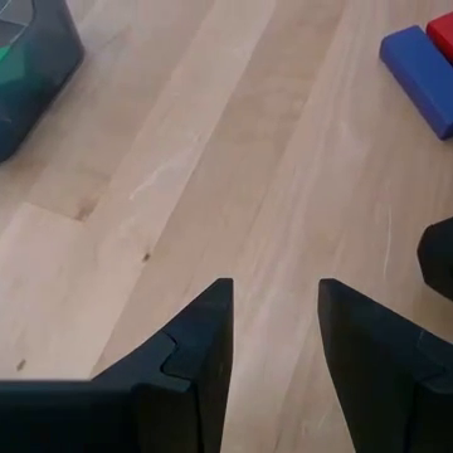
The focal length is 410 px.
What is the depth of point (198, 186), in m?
0.240
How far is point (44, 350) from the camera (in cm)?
21.1
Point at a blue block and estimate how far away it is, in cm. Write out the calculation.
Pixel: (448, 102)
Edges: (410, 96), (452, 66)
Size in pixels = √((452 − 410)² + (96 − 66)²) = 52 px
Physical size ≈ 2.9 cm
Distance = focal length × physical size / size in pixels = 410 × 2.9 / 52 = 22.9 cm
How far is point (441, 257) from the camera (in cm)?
14.9
